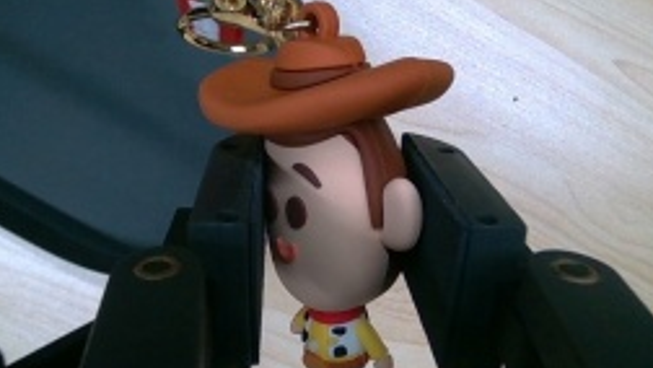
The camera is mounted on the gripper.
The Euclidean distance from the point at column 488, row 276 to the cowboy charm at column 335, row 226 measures 25mm.
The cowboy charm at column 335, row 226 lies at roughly 92mm from the camera.
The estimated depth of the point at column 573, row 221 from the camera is 276mm.
